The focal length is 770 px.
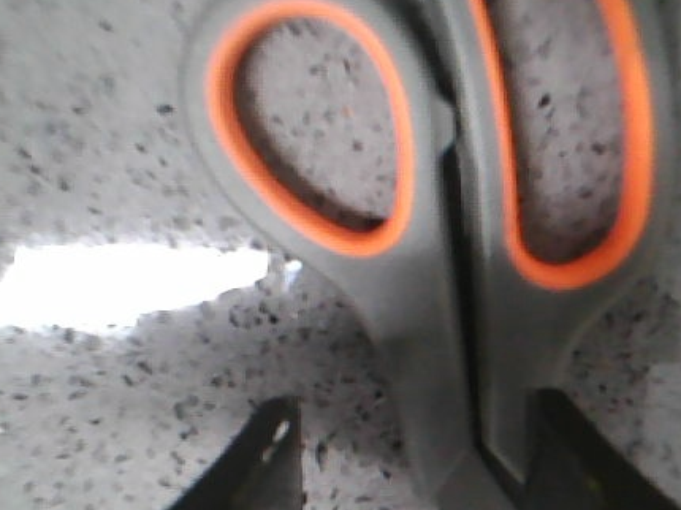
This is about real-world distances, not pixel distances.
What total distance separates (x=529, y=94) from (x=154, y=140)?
2.58 inches

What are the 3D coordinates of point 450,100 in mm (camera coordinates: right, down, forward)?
(18, -25, 126)

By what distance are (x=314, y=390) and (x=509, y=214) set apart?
4.9 cm

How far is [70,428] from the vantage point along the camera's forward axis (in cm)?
14.8

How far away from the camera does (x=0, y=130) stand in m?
0.140

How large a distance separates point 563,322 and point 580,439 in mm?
35

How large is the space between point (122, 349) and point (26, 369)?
0.018 m

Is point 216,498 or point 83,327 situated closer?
point 216,498

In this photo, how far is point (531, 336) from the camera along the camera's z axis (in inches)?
5.06

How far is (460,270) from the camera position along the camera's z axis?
0.131 meters

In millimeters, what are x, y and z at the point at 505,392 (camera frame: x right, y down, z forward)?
(28, 23, 131)

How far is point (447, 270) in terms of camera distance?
0.128 m

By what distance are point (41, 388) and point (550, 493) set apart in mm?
95

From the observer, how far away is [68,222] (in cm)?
14.2

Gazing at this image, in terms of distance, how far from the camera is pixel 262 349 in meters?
0.143

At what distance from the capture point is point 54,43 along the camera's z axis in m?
0.137

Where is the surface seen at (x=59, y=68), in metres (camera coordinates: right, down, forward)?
(-0.048, -0.032, 0.138)

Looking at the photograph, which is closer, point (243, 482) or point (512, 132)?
point (243, 482)

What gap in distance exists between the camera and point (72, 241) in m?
0.143

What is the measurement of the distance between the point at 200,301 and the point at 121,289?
0.014 meters

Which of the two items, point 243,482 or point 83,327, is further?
point 83,327
